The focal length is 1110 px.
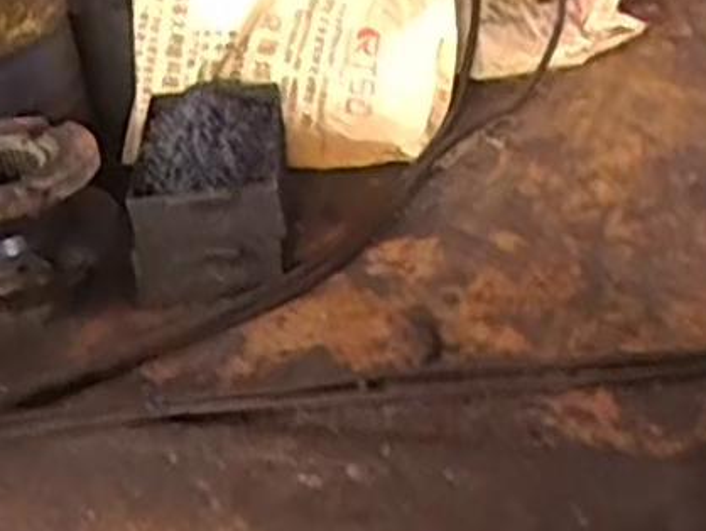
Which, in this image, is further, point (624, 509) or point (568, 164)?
point (568, 164)

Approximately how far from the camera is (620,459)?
122.3 centimetres

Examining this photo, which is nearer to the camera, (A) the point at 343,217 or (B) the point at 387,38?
(A) the point at 343,217

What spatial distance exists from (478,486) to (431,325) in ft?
1.120

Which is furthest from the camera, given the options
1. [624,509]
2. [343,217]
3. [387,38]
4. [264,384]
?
[387,38]

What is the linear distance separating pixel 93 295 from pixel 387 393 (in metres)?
0.468

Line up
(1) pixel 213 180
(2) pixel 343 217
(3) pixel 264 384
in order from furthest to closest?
(2) pixel 343 217
(1) pixel 213 180
(3) pixel 264 384

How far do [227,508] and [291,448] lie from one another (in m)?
0.104

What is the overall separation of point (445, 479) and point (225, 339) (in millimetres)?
424

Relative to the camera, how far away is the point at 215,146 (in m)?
1.584

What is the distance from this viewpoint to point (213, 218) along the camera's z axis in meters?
1.512

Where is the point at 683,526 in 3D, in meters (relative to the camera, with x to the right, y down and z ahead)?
(0.331, 0.262, 1.096)

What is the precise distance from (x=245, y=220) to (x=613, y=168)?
0.716 metres

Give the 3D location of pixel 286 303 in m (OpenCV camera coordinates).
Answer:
(-0.092, 0.052, 1.529)

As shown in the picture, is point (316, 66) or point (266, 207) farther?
point (316, 66)

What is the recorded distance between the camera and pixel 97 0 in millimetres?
2024

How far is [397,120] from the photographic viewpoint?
6.502ft

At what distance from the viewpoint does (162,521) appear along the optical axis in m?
1.174

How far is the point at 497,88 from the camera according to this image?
2.151 m

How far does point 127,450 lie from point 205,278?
33.9cm

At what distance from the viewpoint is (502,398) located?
131.0 cm

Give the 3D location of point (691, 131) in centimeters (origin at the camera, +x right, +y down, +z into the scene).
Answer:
(62.1, -24.6, 202.2)

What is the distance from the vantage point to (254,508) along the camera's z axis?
1187 millimetres
